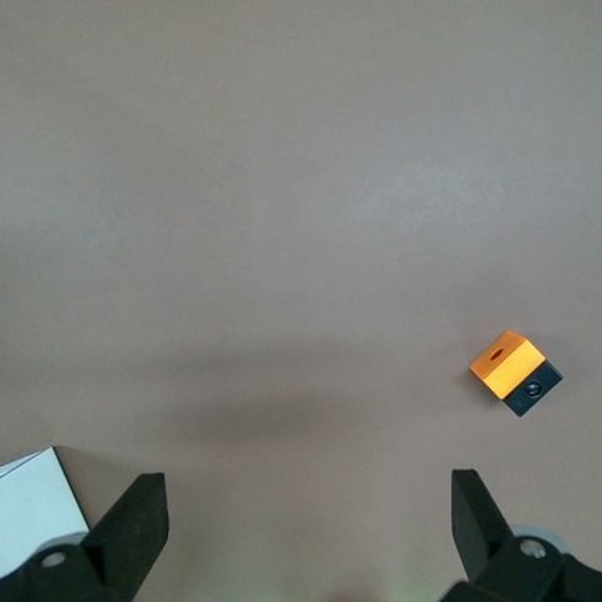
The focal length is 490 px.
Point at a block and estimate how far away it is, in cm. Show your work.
Position in the image: (512, 366)
Endpoints: (491, 346), (541, 397)
Apparent size = √((541 − 491)² + (397 − 346)²) = 71 px
Real size ≈ 8.7 cm
Depth = focal length × real size / apparent size = 490 × 8.7 / 71 = 60.0 cm
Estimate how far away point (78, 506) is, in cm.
68.0
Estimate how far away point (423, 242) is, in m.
0.633
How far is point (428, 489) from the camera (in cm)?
66.8
